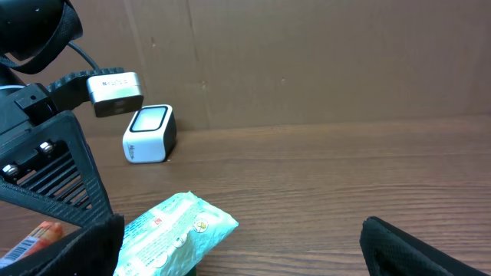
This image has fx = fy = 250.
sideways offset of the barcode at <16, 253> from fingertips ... left: 24.5 cm
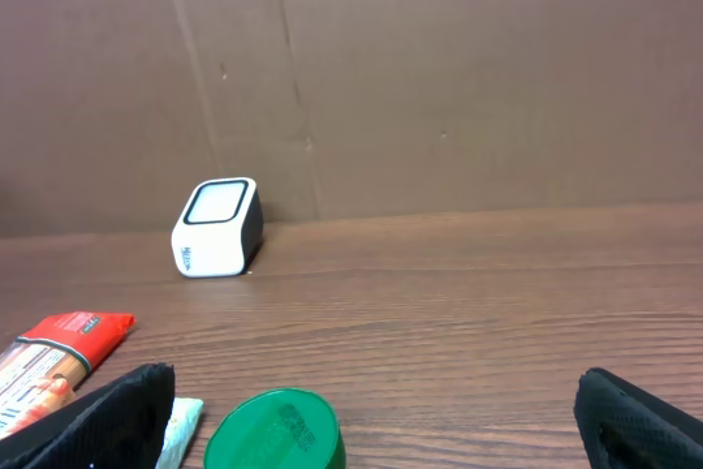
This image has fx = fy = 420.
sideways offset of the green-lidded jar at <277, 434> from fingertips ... left: 4.9 cm
